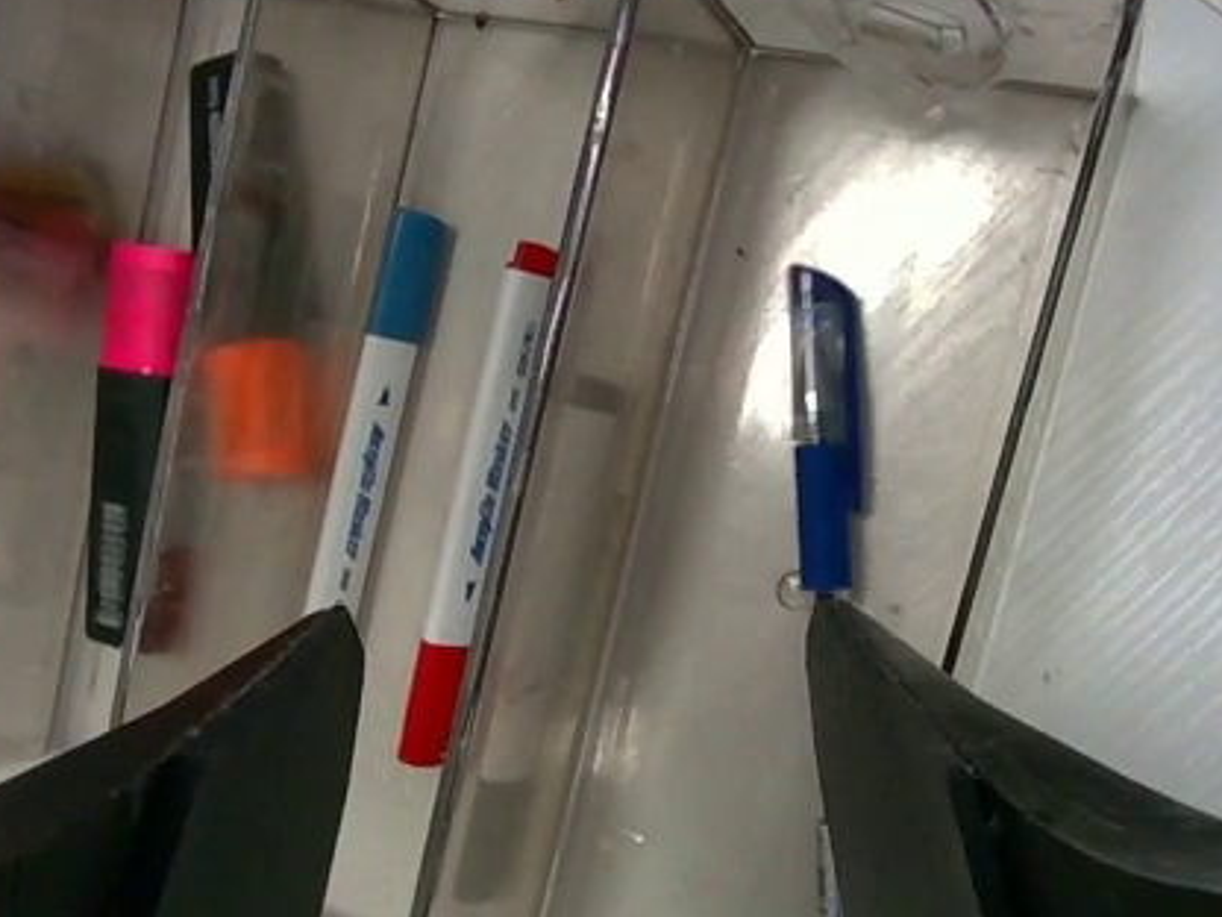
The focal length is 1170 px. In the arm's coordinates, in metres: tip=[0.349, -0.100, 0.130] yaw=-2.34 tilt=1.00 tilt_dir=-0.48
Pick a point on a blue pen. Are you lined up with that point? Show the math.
Blue pen: at (823, 310)
Going straight down, the gripper lands at: (802, 599)
Error right in the image ≈ 0.008 m
Error up in the image ≈ 0.059 m
Image right, in the arm's axes = (cos(yaw), sin(yaw)) = (cos(-2.34), sin(-2.34)) = (-0.696, -0.718)
Image up, in the arm's axes = (-sin(yaw), cos(yaw)) = (0.718, -0.696)
Move = error right · image right + error up · image up = 0.008 · (-0.696, -0.718) + 0.059 · (0.718, -0.696) = (0.037, -0.047) m
Target = tip + move = (0.349, -0.100) + (0.037, -0.047) = (0.386, -0.147) m
Distance to move = √(0.037² + (-0.047)²) = 0.060 m
Lined up (within 0.02 m)? 0.060 ≥ 0.02, so no
